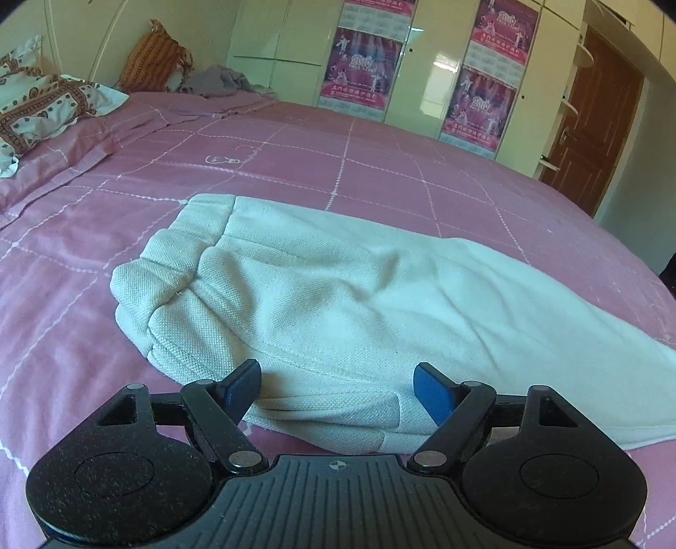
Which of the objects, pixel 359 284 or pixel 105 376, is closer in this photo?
pixel 105 376

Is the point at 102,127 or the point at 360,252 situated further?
the point at 102,127

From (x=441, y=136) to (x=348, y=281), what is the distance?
1852 mm

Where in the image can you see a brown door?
[592, 118]

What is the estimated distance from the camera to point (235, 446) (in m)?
0.066

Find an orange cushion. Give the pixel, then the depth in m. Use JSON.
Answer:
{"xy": [154, 63], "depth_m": 0.678}

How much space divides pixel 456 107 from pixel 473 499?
2.039 metres

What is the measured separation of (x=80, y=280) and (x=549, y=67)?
93.89 inches

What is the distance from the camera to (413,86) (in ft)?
5.016

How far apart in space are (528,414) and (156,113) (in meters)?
0.784

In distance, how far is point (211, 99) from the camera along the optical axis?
0.818 meters

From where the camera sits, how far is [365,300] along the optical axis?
0.238m

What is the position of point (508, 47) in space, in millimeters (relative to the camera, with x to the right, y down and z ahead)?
(1027, -1494, 1270)

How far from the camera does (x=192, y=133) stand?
0.527 meters

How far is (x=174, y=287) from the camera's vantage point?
15.7 centimetres

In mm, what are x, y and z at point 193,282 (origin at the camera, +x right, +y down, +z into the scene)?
(-84, -6, 171)

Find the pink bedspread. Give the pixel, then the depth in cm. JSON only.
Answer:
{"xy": [380, 168], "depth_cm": 54.9}

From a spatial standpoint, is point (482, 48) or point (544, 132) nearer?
point (482, 48)

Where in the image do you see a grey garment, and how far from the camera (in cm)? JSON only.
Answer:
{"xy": [215, 80], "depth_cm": 91.0}

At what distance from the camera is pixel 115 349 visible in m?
0.151

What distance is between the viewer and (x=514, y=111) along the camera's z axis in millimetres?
1533
